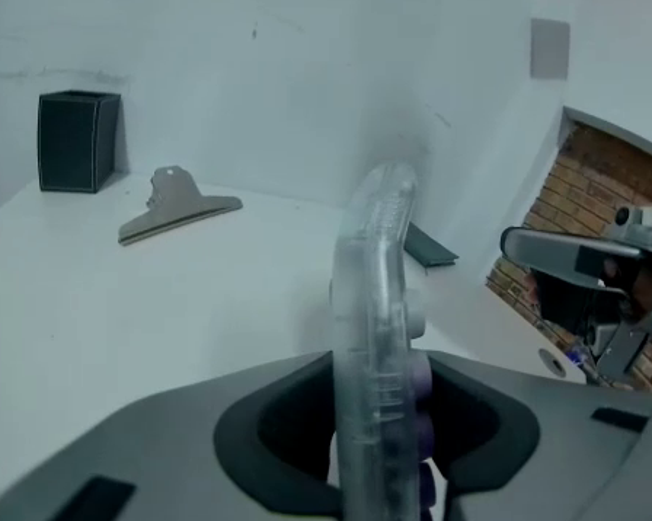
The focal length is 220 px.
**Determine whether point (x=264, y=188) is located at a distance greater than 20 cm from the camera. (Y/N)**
Y

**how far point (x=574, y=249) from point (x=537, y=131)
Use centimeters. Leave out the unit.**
85.5

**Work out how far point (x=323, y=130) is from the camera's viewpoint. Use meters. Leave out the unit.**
0.396

